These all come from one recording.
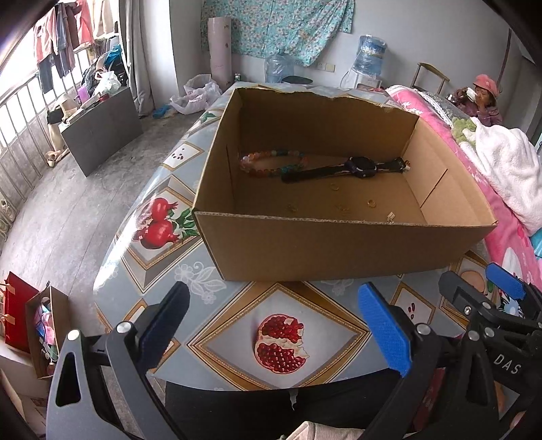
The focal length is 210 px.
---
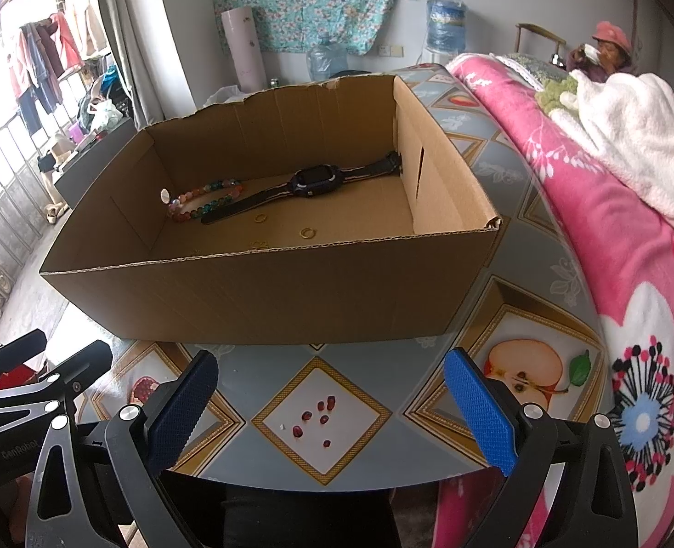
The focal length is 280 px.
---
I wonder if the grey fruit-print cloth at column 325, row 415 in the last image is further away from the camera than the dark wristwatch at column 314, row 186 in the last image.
no

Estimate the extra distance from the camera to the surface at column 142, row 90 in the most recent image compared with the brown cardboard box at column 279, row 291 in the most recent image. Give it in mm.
I'd say 1020 millimetres.

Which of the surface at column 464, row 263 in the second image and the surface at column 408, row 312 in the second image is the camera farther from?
The surface at column 408, row 312 in the second image is deeper.

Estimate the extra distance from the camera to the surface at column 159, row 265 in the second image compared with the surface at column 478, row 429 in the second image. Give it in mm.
My estimate is 39 millimetres.

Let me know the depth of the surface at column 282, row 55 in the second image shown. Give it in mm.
1535 millimetres from the camera.

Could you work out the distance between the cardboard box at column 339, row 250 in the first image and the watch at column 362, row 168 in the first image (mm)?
About 207 millimetres apart.

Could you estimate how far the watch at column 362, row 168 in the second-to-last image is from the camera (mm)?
About 297 millimetres.

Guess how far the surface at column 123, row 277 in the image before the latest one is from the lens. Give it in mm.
203 millimetres or so.

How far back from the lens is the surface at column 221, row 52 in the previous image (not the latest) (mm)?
It's roughly 1268 millimetres from the lens.

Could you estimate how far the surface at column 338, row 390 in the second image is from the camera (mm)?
It's about 182 millimetres away.

